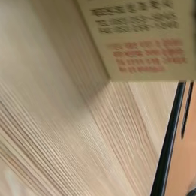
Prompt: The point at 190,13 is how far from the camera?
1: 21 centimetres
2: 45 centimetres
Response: 1

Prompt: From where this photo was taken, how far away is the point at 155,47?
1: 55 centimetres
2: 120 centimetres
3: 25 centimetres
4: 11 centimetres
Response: 3

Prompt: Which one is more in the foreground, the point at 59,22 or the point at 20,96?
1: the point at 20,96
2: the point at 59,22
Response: 1

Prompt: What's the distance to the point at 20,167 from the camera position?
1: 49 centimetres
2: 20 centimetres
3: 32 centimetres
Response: 2

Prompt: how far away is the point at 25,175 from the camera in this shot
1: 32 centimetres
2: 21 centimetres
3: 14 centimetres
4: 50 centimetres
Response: 2

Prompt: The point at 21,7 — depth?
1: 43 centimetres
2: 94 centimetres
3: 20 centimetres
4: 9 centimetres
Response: 3

